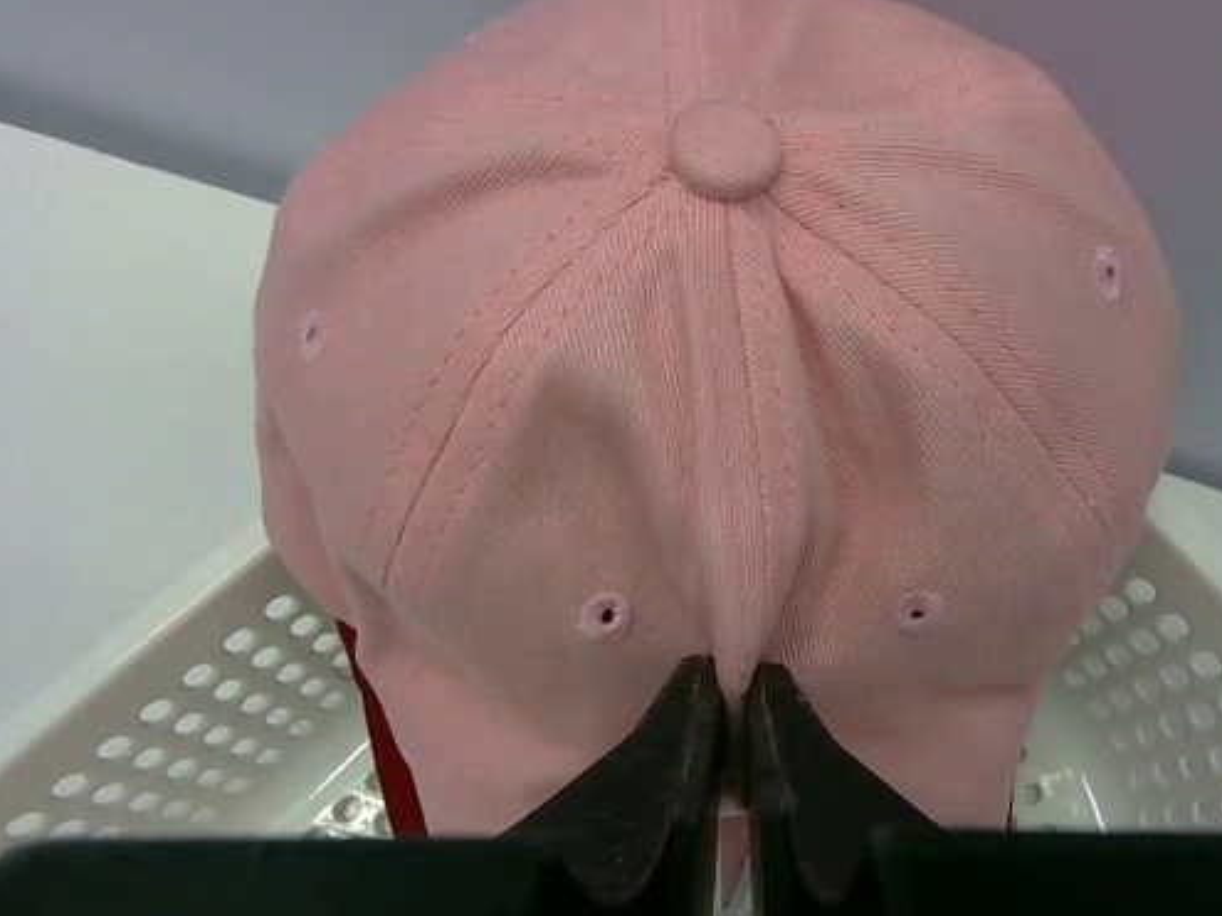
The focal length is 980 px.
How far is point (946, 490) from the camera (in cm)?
13.5
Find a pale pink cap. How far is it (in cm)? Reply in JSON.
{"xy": [722, 322], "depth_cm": 12.9}
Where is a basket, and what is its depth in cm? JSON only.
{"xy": [1193, 712], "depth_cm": 24.8}
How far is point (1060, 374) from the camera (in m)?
0.140
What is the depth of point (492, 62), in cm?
15.0
